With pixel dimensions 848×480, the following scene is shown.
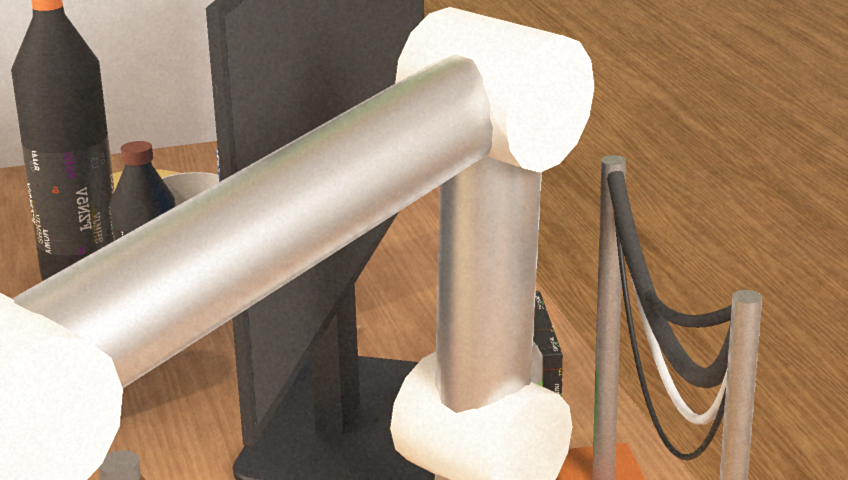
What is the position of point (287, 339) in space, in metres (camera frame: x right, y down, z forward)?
(-0.101, 0.073, 1.152)

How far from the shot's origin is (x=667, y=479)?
1305mm

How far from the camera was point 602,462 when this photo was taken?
1262 mm

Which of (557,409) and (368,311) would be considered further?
(368,311)

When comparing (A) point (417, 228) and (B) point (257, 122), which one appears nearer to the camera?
(B) point (257, 122)

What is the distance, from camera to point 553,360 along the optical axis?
53.00 inches

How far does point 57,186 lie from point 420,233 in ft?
1.327

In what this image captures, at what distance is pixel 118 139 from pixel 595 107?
7.283ft

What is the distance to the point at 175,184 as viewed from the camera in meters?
1.654

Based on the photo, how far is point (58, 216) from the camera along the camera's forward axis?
160.9 cm

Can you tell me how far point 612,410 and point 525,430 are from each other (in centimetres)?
18.9

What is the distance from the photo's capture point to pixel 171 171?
74.14 inches

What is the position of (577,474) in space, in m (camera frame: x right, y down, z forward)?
(0.127, 0.193, 1.288)

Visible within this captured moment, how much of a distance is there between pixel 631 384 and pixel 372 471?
1.527 metres

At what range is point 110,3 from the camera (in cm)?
190.5

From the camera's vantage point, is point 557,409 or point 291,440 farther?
point 291,440

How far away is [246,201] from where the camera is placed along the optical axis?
846mm

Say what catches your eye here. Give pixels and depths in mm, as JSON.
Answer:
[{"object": "bottle", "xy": [63, 139], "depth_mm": 1573}]
